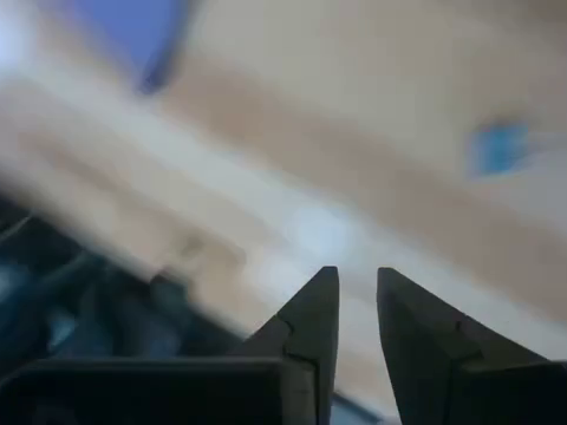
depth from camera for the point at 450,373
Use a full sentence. The estimated depth of the point at 450,373 from the camera is 58 millimeters.
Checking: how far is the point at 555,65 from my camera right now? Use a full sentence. The point at 555,65 appears at a camera distance of 100 millimeters.
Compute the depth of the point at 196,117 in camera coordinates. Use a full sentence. The z-distance from the camera to the point at 196,117 is 184 millimeters.
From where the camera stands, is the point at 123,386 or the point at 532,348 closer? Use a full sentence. Between the point at 532,348 and the point at 123,386, the nearer to the camera turns out to be the point at 123,386.
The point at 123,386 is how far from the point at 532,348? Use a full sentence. A straight line from the point at 532,348 to the point at 123,386 would be 176 millimeters long.
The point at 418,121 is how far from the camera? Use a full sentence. From the viewpoint of this photo, the point at 418,121 is 129 millimeters away.
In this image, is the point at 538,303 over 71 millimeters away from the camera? yep
